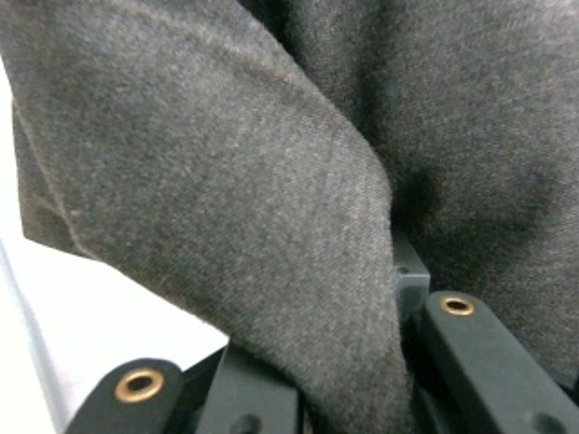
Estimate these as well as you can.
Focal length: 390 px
- Distance between the cloth at (357, 181) and the surface at (552, 302) please
[m]
= 0.057
- what depth is the cloth at (357, 181) at
[m]
= 0.072
- what is distance of the surface at (552, 56) to the camera
[m]
= 0.077
- Give the 3D distance separating the surface at (181, 301) and the surface at (111, 165). [m]
= 0.025
